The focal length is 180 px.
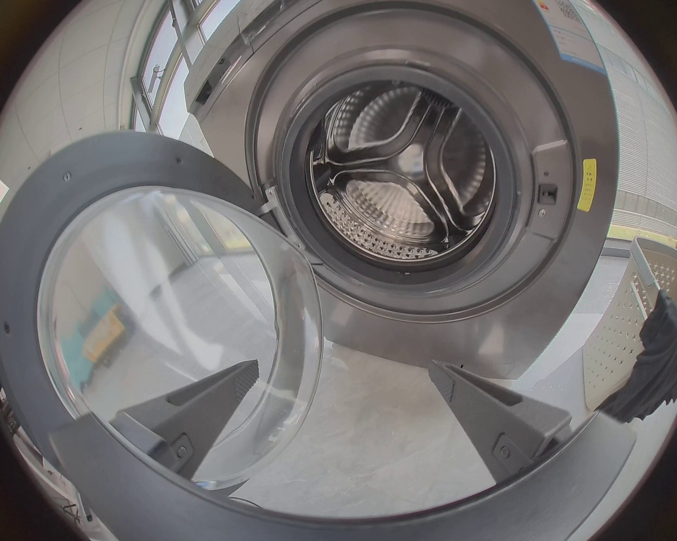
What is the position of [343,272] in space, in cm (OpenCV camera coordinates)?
(0.9, 0.3, 34.1)

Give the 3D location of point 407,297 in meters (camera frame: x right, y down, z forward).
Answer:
(0.117, 0.045, 0.300)

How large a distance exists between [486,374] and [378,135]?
26.15 inches

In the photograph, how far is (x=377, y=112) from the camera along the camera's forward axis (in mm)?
369

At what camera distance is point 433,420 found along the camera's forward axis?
0.333m

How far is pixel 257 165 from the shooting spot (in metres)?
0.265

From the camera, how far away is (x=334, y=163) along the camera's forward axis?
19.55 inches

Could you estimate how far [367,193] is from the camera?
1.695 feet

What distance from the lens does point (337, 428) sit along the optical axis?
0.392 meters

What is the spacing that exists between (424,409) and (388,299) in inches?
12.58

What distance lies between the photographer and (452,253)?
10.20 inches

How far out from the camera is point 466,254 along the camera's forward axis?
0.229 meters

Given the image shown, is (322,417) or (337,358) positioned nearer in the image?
(322,417)

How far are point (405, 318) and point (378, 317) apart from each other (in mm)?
61

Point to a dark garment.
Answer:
(652, 367)

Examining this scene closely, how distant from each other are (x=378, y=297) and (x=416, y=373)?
0.971 feet

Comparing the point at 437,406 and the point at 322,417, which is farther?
the point at 322,417

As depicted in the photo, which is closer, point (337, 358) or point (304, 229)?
point (304, 229)
